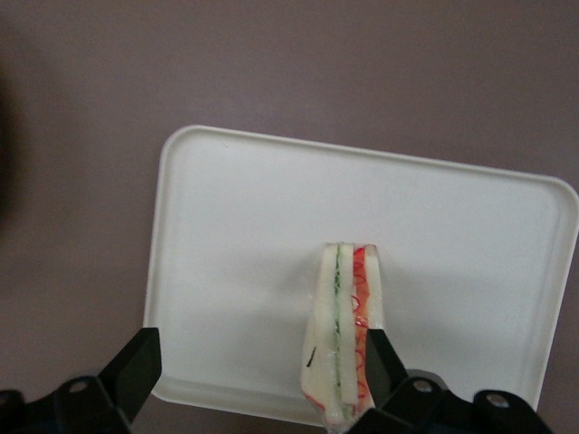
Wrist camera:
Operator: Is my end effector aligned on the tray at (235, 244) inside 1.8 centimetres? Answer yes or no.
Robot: No
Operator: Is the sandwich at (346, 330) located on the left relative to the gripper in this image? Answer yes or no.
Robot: No
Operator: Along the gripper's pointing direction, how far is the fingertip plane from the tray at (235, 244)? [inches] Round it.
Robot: 7 inches
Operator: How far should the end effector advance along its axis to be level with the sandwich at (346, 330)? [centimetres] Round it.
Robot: 12 centimetres
